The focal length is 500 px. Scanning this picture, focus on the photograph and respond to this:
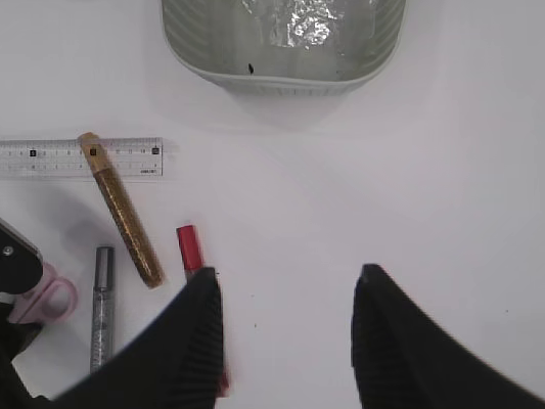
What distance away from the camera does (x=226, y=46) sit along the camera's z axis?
0.392m

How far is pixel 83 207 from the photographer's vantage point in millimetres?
404

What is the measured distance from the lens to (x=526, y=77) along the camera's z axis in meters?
0.379

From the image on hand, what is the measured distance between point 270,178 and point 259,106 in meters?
0.058

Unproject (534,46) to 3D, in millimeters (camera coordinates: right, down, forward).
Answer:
(202, -122, 378)

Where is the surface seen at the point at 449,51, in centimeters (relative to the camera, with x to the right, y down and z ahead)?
(13.8, -11.9, 38.3)

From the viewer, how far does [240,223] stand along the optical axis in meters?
0.395

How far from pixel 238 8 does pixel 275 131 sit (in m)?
0.101

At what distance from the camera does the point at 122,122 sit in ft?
1.320

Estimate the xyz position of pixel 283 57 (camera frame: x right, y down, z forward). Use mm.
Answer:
(9, -116, 389)

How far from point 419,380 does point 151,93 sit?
0.366 m

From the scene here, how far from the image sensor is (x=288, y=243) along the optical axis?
0.392 meters

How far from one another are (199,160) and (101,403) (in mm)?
336

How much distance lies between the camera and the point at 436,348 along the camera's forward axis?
0.082m

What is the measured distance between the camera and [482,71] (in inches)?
15.01

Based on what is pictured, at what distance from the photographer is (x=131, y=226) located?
1.272 feet

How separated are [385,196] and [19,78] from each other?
0.308 metres

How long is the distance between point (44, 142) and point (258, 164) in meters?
0.171
